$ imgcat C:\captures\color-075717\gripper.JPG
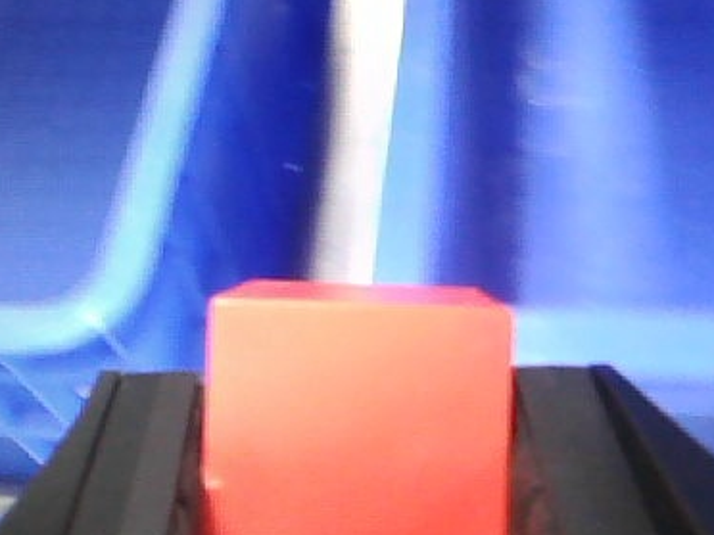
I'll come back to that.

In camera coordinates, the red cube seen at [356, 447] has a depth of 4.0 in.
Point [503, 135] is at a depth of 19.4 in.
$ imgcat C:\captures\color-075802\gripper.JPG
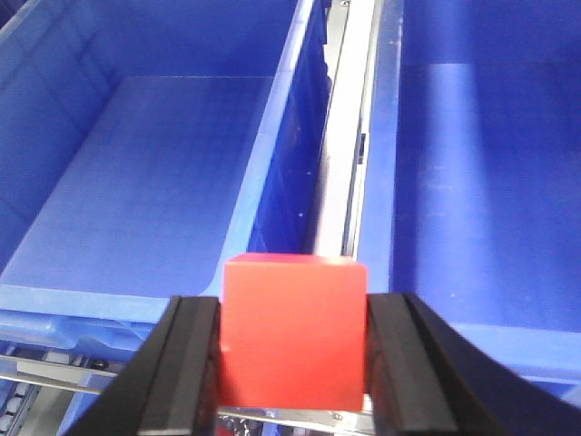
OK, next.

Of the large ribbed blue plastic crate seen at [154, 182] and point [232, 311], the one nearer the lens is point [232, 311].
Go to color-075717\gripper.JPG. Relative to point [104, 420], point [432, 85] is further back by 7.8 in.
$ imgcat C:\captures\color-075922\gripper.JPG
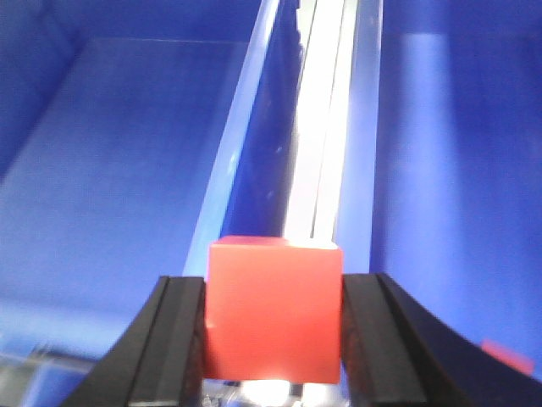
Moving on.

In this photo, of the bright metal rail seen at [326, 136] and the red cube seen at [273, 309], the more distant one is the bright metal rail.
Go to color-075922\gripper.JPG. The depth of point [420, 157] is 17.5 in.
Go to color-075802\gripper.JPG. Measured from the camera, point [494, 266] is 16.0 in away.
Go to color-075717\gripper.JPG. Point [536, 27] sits 21.0 in from the camera.
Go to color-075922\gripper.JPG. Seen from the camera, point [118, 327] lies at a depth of 13.0 in.
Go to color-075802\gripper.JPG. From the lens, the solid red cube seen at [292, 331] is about 3.9 in away.
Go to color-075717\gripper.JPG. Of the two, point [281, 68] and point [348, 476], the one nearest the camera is point [348, 476].
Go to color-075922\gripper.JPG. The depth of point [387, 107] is 19.2 in.
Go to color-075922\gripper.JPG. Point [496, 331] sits 13.5 in from the camera.
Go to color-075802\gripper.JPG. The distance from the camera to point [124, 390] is 3.0 in.
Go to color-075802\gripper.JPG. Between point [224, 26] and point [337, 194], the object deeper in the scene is point [224, 26].
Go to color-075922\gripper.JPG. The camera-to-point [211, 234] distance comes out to 9.4 in.
